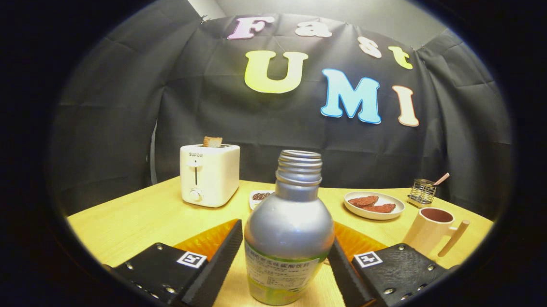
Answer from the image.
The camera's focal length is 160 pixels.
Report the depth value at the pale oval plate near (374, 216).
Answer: It's roughly 11.6 inches from the lens.
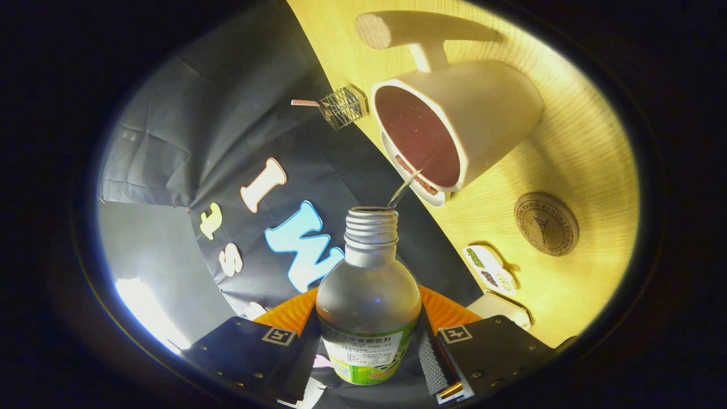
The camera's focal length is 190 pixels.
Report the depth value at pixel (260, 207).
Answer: It's roughly 29.2 inches from the lens.
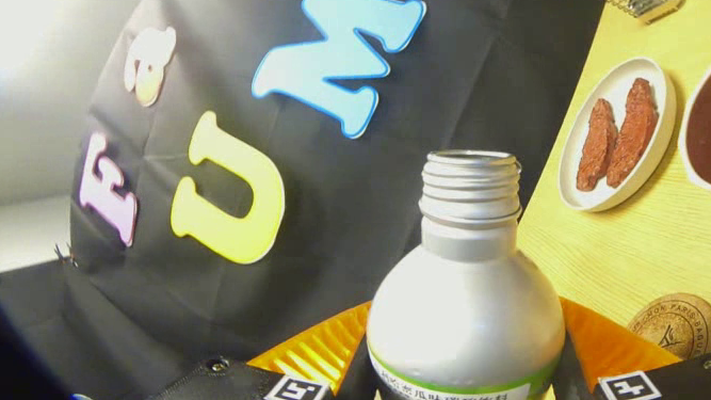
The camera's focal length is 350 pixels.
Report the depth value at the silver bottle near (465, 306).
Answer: It's roughly 3.4 inches from the lens.
